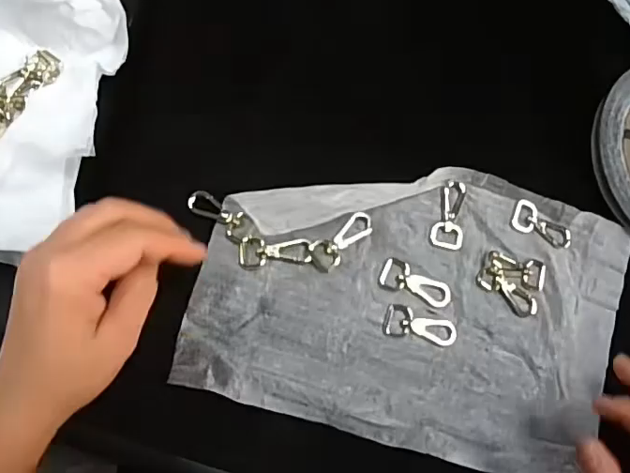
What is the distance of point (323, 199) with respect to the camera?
369mm

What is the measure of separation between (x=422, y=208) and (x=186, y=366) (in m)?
0.190

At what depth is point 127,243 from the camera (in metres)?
0.273

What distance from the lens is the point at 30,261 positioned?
0.261 metres

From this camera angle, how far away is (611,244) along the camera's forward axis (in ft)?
1.287

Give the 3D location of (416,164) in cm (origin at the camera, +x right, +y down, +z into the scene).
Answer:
(9.0, -6.4, 49.9)

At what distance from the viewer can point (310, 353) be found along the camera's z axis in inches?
14.18

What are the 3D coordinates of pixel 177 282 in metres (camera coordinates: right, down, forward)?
(-0.088, 0.029, 0.363)

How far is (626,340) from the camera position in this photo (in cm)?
38.3

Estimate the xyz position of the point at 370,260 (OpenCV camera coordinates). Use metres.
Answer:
(0.037, 0.015, 0.381)

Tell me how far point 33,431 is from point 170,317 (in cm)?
12.3

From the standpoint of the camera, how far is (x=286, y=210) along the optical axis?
35.5 centimetres

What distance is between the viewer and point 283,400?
1.145 feet

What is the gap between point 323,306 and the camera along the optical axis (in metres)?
0.370
